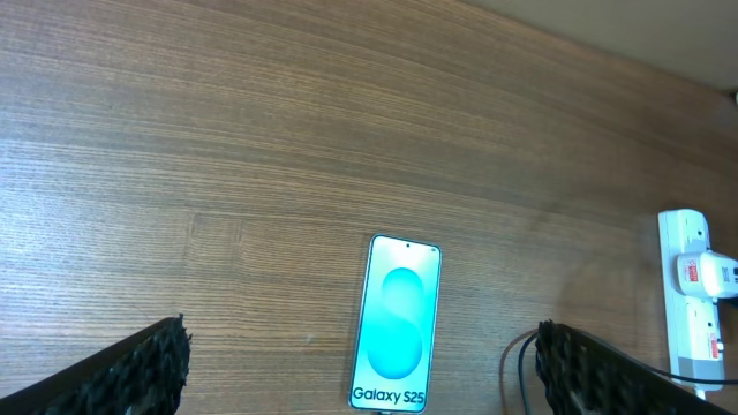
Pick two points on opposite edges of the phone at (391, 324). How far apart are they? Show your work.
Physical size ≈ 7.0 cm
Endpoints: (358, 320), (434, 330)
Size in the image = √((434 - 358)² + (330 - 320)²) = 77 px
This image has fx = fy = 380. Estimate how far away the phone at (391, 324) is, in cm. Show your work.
Depth = focal length × physical size / size in the image = 380 × 7.0 / 77 = 34.5 cm
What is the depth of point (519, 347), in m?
0.371
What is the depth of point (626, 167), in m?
0.471
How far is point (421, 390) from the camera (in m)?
0.321
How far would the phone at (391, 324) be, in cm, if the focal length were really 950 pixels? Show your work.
Depth = focal length × physical size / size in the image = 950 × 7.0 / 77 = 86.4 cm
